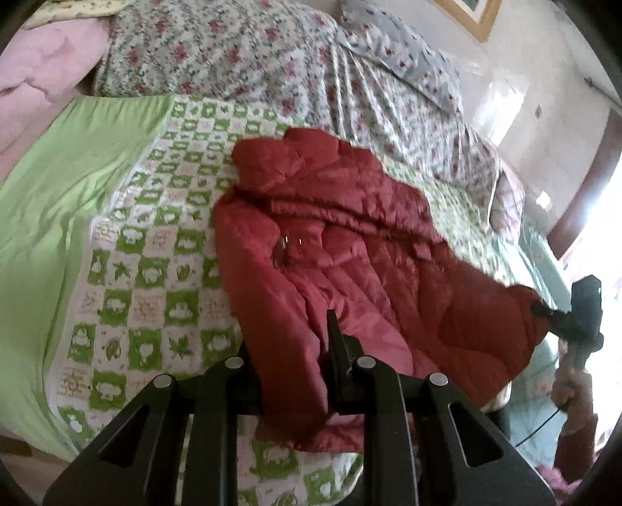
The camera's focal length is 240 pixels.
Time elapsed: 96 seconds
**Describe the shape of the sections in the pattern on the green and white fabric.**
The sections are square, laid out like a checkerboard.

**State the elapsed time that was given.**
The elapsed time is 96 seconds.

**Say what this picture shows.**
A red puffer jacket is spread out on a bed with patterned covers, with black gripper jaws in front and a hand holding a black device at the right.

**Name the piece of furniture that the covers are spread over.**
A bed

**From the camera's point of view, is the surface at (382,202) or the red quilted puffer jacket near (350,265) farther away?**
The surface at (382,202).

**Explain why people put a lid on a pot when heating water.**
A lid keeps heat in, so the water boils sooner.

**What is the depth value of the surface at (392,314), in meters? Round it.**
0.30m.

